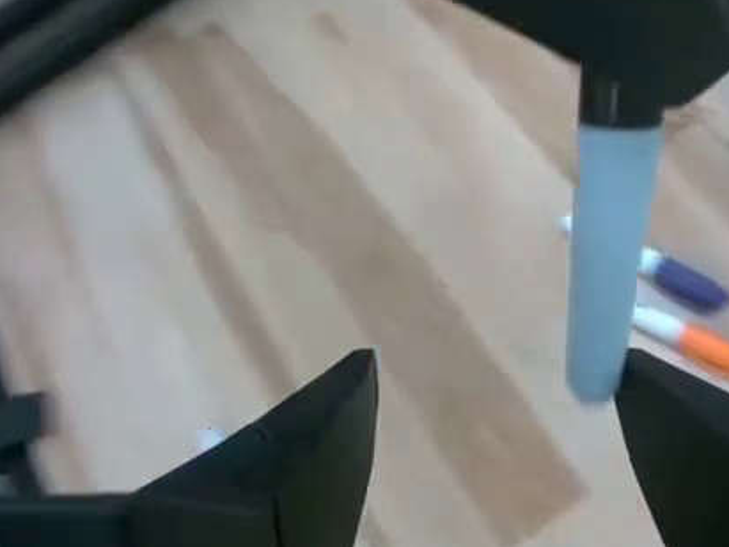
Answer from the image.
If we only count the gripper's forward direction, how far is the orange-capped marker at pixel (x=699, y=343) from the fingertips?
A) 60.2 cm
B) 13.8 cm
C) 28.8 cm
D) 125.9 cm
B
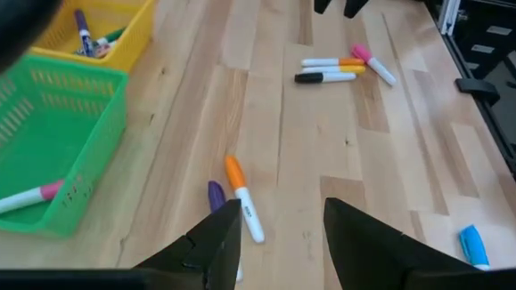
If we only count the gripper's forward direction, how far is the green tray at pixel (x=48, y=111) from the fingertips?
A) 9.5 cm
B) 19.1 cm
B
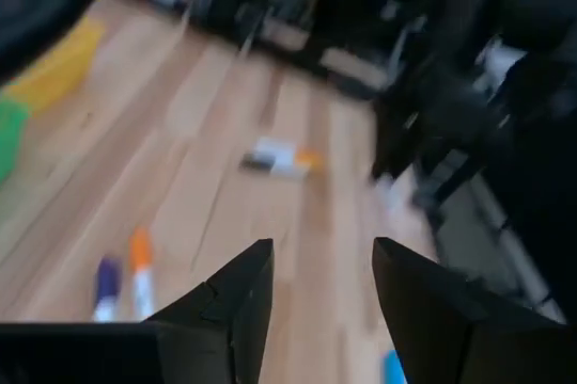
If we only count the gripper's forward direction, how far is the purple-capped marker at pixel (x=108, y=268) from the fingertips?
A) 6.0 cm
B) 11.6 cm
B
